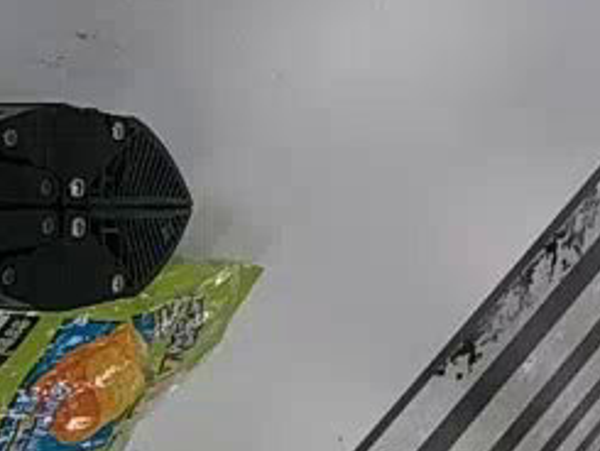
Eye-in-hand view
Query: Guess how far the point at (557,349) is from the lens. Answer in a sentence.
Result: Seen from the camera, the point at (557,349) lies at a depth of 293.8 cm.
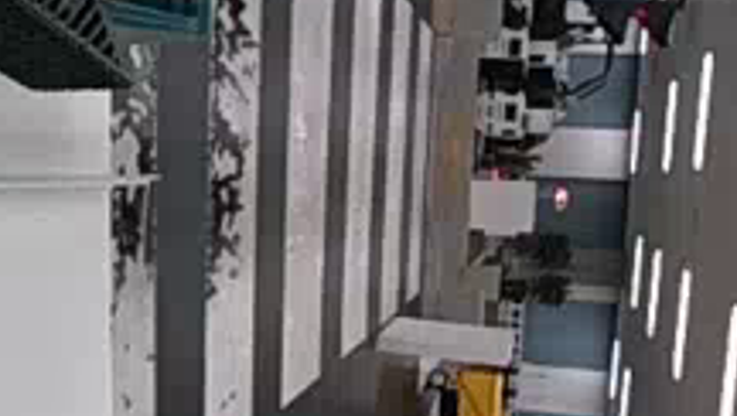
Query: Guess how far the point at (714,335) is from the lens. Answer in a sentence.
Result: Seen from the camera, the point at (714,335) lies at a depth of 663.2 cm.
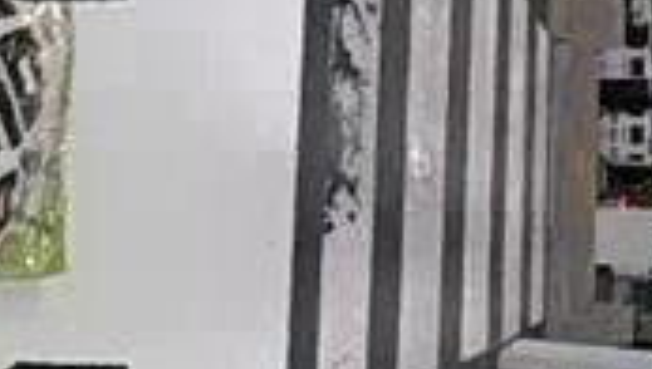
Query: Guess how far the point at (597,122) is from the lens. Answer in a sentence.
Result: Seen from the camera, the point at (597,122) lies at a depth of 812.0 cm.
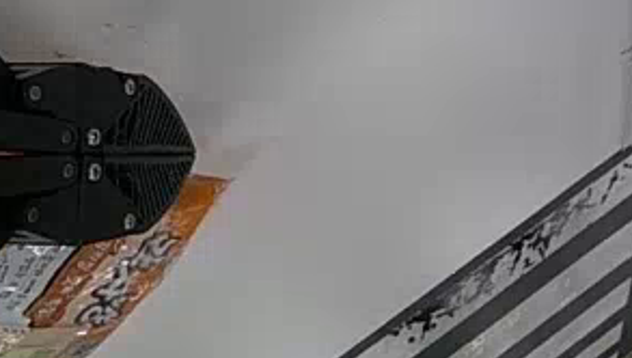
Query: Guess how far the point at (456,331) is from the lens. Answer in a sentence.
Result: Seen from the camera, the point at (456,331) lies at a depth of 257.5 cm.
